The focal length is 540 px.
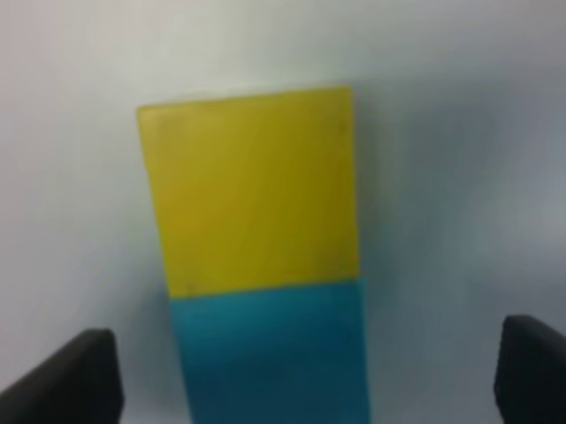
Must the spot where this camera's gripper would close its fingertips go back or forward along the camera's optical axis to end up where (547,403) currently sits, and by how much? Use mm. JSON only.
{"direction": "back", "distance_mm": 26}

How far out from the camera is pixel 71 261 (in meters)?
0.144

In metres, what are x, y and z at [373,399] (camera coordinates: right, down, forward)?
(0.026, 0.055, 0.159)

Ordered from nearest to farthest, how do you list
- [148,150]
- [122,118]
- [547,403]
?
1. [547,403]
2. [148,150]
3. [122,118]

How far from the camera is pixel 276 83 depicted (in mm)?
135

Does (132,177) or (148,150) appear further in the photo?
(132,177)

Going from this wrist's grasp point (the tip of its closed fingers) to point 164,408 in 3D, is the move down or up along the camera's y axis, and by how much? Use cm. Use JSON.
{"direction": "down", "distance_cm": 2.7}

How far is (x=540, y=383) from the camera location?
0.315 ft

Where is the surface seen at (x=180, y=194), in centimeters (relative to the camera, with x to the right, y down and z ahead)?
(-2.3, -0.4, 11.8)

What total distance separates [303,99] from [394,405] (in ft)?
0.322

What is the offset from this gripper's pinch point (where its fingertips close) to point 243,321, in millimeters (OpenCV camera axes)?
(-12, -4, 6)

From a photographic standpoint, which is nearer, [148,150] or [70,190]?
[148,150]

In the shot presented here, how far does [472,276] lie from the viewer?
0.151 metres

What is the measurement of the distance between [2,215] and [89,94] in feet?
0.129

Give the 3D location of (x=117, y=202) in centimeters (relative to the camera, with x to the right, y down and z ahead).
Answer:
(-4.4, -0.3, 14.2)

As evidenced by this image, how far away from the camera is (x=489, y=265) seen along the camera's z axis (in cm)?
15.0

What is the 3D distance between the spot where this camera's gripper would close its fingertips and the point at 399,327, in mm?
45

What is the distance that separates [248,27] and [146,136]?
40 millimetres

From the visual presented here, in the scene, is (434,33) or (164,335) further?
(164,335)

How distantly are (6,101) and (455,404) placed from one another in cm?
14.9

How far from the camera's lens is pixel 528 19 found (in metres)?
0.133

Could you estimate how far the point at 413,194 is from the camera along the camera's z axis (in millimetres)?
144

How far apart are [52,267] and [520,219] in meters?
0.126

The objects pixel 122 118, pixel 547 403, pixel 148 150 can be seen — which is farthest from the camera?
pixel 122 118

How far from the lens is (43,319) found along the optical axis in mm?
147

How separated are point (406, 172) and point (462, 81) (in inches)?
1.03

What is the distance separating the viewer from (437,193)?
5.69 inches
